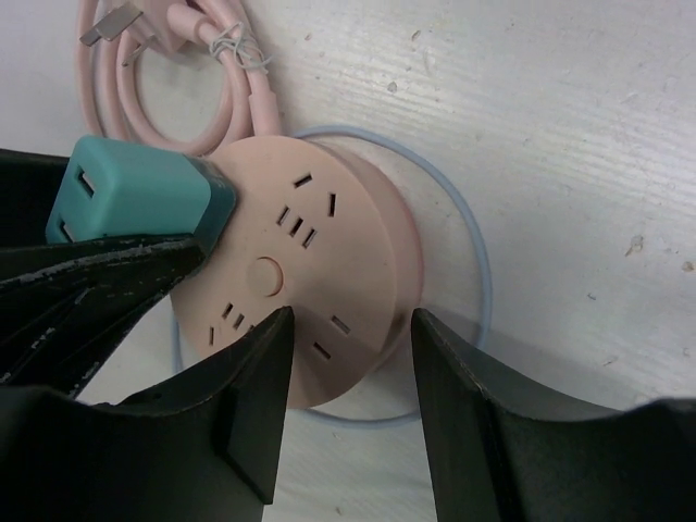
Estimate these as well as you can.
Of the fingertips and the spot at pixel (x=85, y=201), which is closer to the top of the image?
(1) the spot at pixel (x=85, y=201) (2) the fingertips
(1) the spot at pixel (x=85, y=201)
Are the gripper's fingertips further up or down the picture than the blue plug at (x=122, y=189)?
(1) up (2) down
(2) down
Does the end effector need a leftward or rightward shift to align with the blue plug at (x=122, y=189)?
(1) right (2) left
(2) left
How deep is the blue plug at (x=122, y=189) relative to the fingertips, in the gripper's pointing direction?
0.4 in.
